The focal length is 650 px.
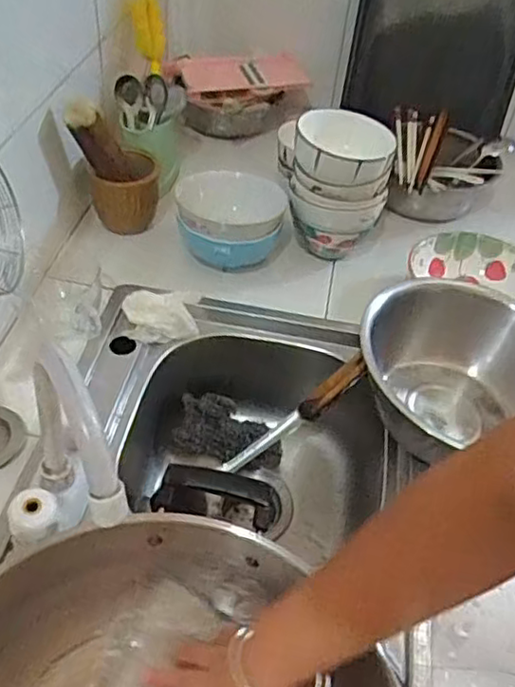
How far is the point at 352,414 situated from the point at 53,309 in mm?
411

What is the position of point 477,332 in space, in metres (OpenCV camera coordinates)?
(0.254, -0.013, 0.754)

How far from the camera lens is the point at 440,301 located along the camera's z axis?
2.427 ft

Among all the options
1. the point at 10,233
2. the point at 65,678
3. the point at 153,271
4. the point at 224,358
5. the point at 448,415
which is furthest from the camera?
the point at 153,271

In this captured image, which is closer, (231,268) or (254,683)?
(254,683)

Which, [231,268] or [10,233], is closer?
[10,233]

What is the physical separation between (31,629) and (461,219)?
2.568 feet

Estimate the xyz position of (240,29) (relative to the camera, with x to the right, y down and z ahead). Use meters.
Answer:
(-0.033, -0.598, 1.236)

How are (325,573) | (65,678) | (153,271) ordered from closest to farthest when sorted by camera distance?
1. (325,573)
2. (65,678)
3. (153,271)

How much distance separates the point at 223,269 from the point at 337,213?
6.56 inches

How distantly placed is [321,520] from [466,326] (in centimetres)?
29.2

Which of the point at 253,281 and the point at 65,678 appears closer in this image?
the point at 65,678

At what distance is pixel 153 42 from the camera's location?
3.164 feet

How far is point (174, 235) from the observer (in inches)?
38.57

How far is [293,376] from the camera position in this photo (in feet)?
2.749

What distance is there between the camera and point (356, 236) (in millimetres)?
839

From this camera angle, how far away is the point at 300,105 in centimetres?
110.4

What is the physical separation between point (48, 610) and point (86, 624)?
0.129ft

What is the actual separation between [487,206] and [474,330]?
11.59 inches

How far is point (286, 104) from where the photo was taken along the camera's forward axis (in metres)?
1.074

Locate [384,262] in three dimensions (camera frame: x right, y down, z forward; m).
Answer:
(0.177, -0.113, 0.905)

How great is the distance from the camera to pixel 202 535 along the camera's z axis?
0.558m

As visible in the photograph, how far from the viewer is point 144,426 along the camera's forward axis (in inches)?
32.26
